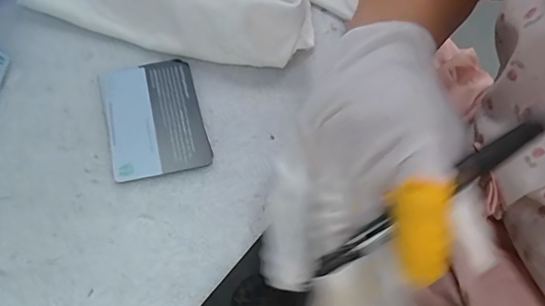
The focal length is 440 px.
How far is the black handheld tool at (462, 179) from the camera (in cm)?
19.4
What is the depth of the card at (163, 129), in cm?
26.3
